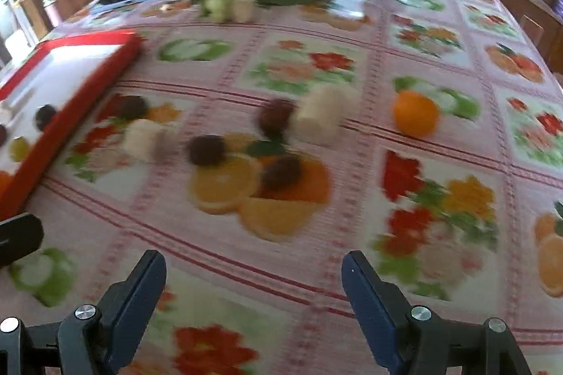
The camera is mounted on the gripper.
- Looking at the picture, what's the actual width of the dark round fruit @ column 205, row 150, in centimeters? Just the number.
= 2.4
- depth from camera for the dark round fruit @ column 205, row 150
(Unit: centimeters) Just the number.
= 17.8
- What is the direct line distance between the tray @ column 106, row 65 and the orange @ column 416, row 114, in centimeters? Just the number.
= 26.1
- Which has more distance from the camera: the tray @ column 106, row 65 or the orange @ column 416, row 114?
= tray
